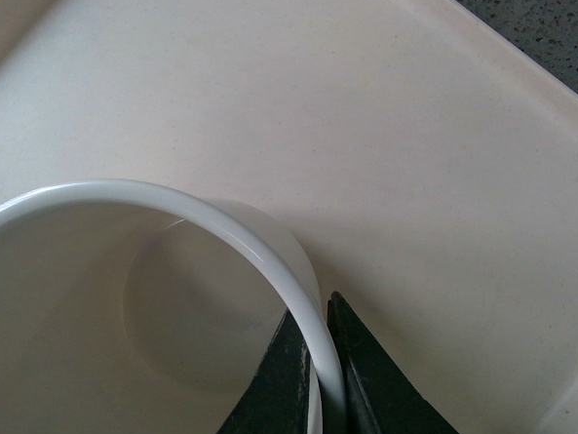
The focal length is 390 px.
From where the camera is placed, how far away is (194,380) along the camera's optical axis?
0.526 ft

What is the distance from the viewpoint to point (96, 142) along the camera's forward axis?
0.175 meters

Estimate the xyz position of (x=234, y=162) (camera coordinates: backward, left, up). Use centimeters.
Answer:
(-17.3, 2.4, 2.4)

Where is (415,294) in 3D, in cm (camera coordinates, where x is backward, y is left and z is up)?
(-16.5, -5.4, -3.3)

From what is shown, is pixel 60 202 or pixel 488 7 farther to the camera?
pixel 488 7

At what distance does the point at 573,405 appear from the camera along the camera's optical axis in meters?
0.155

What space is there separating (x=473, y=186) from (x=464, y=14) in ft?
0.245

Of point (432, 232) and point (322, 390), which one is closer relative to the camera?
point (322, 390)

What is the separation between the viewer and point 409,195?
169 mm

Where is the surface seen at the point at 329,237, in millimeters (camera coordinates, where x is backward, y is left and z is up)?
(-169, -18, -9)

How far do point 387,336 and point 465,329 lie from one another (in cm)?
3.3

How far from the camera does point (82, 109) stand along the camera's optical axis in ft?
0.581

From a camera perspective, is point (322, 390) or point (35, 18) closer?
point (322, 390)

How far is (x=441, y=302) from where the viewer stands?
165 millimetres

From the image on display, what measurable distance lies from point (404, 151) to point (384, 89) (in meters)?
0.030

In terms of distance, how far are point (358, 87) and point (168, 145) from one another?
0.293ft

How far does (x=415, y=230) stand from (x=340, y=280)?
0.128 ft

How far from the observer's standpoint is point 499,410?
6.29 inches

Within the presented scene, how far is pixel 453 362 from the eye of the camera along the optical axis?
162 mm

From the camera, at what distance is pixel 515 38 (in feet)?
0.577

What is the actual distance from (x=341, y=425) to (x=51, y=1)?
217 mm
